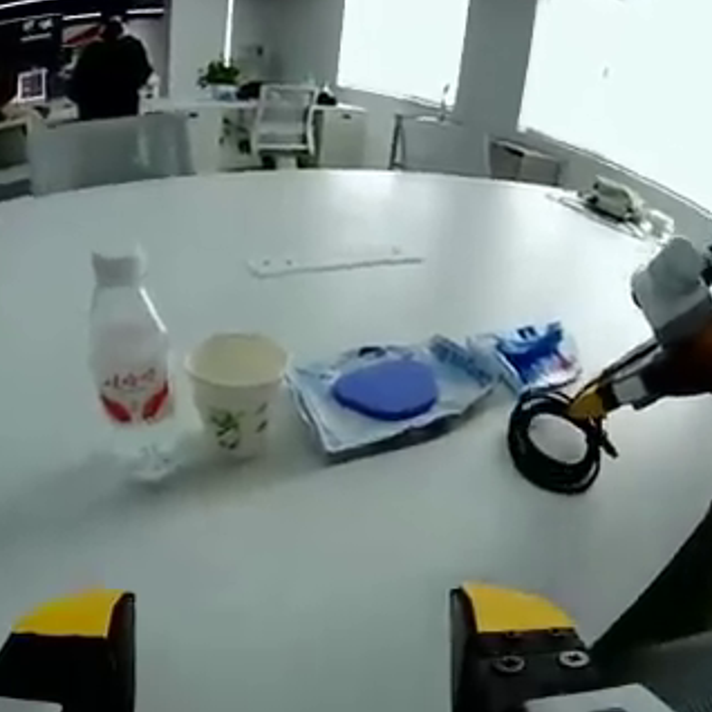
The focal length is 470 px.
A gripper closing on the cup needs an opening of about 6.0 centimetres.
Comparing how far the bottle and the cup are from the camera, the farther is the cup.
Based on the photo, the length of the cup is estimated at 8.6 centimetres.
